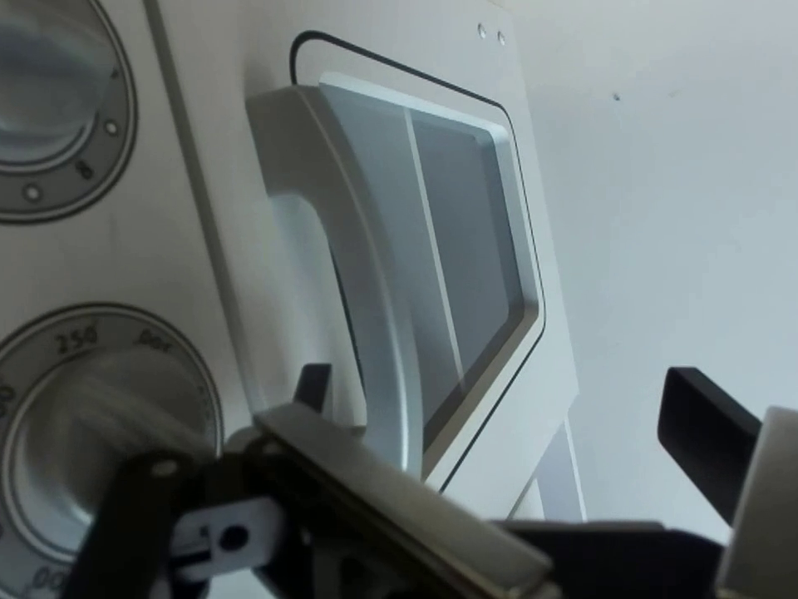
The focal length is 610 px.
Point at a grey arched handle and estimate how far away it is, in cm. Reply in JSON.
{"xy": [311, 169], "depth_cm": 16.1}
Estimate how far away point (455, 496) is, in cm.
24.8
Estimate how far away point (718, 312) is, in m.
0.43
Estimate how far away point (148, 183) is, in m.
0.14
